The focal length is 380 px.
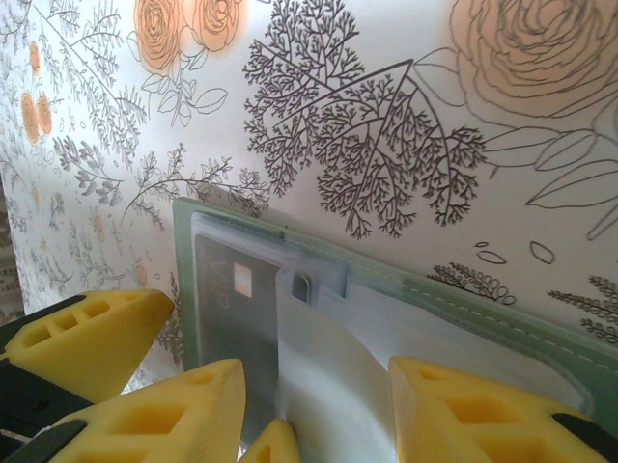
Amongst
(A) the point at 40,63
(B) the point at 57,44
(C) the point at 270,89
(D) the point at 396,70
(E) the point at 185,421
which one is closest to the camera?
(E) the point at 185,421

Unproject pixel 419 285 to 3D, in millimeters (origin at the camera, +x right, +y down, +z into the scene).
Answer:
(28, 14, 97)

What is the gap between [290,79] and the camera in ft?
0.376

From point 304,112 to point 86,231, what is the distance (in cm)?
21.5

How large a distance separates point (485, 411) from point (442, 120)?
62 millimetres

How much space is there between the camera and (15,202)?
15.04 inches

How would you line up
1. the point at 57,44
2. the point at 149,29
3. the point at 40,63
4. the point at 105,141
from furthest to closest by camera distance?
the point at 40,63, the point at 57,44, the point at 105,141, the point at 149,29

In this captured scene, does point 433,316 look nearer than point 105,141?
Yes

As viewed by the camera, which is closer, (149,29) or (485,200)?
(485,200)

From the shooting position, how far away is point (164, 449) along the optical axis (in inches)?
2.23

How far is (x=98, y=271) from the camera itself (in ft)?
0.848

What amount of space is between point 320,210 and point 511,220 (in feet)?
0.176

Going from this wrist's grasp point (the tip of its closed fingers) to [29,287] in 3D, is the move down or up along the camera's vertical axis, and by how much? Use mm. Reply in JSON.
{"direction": "down", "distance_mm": 28}

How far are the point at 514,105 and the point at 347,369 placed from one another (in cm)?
8.0

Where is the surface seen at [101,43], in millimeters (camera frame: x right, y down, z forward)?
(-108, -97, 192)

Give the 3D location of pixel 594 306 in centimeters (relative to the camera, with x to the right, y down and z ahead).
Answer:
(5.6, 1.5, 7.4)

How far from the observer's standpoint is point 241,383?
9.2 cm

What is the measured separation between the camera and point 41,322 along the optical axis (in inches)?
6.21

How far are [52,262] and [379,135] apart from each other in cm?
34.5

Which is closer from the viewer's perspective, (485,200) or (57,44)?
(485,200)

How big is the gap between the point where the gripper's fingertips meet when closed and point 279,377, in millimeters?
39

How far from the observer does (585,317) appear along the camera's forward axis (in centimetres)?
7.5

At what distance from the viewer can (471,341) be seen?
0.294ft

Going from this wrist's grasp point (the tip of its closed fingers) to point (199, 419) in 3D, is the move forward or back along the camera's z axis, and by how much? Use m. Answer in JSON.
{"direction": "back", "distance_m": 0.029}

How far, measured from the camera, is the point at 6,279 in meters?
0.497

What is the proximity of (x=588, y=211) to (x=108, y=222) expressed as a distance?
0.779 ft

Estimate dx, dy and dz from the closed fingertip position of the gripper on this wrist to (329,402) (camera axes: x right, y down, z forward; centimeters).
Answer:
(0.4, 1.6, 2.0)
